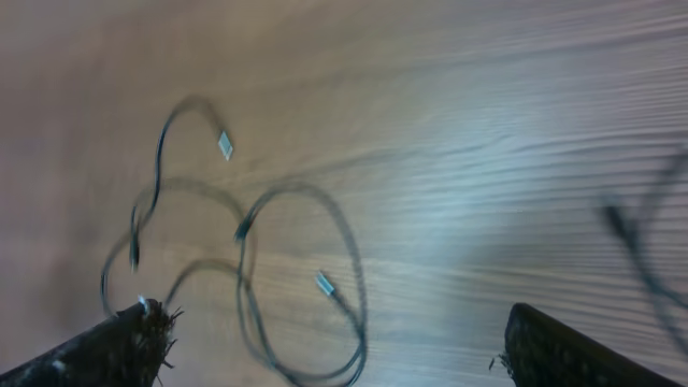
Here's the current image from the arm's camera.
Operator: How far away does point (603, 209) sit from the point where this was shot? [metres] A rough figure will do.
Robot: I'd estimate 0.30 m.
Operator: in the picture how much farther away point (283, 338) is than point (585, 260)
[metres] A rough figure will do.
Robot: by 0.12 m
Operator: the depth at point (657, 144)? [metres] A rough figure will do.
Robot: About 0.29 m.
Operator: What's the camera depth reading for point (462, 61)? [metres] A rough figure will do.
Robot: About 0.36 m from the camera.
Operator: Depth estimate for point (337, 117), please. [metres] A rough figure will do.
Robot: It's about 0.41 m away.
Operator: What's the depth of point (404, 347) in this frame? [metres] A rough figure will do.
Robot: Point (404, 347) sits about 0.37 m away.
